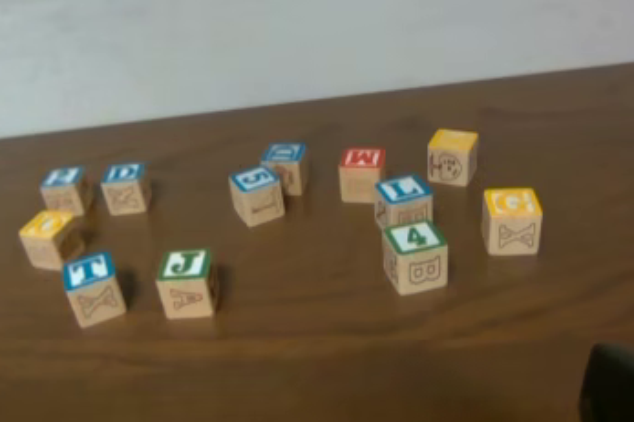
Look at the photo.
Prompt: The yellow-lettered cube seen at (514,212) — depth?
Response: 35.7 centimeters.

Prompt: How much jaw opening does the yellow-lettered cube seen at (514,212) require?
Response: 3.3 centimeters.

